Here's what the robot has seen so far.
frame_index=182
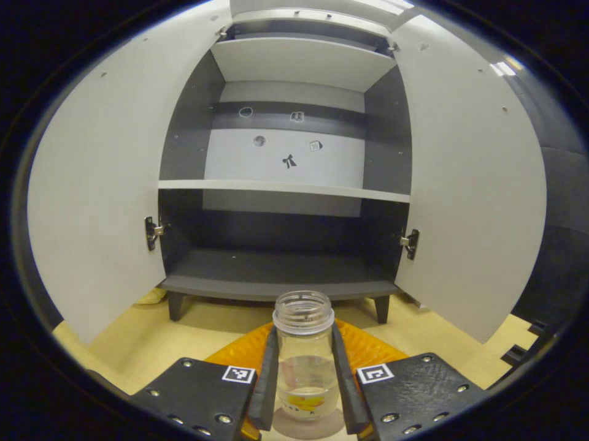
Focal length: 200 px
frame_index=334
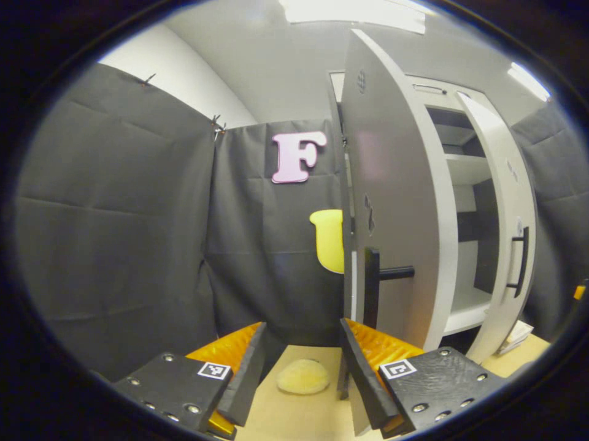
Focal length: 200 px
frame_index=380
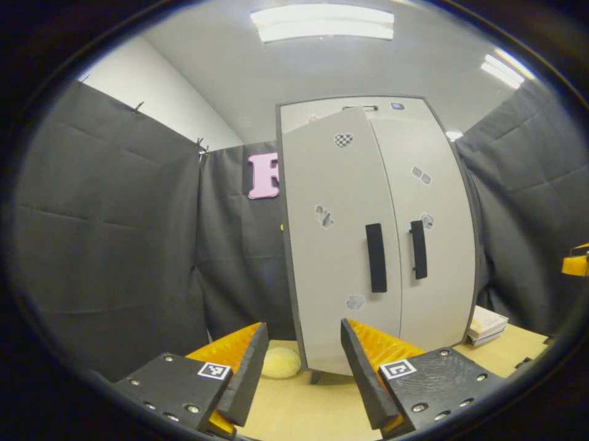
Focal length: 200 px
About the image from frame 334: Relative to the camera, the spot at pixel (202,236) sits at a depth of 34.6 inches.
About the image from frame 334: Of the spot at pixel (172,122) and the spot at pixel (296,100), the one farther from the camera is the spot at pixel (296,100).
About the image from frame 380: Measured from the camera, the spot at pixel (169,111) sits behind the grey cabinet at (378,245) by 33.8 inches.
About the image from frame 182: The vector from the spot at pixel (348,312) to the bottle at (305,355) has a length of 16.7 inches.
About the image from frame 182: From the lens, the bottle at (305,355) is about 3.7 inches away.
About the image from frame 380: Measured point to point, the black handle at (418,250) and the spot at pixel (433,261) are 3.2 inches apart.
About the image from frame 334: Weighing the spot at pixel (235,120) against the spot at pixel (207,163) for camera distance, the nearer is the spot at pixel (207,163).
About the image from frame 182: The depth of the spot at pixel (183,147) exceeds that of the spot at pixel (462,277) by 7.9 inches.
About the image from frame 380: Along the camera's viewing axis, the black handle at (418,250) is 13.9 inches out.
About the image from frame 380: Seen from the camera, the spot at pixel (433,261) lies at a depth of 14.7 inches.
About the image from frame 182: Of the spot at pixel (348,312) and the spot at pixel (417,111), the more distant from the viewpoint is the spot at pixel (348,312).
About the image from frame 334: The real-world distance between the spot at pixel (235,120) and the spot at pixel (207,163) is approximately 52.9 inches.
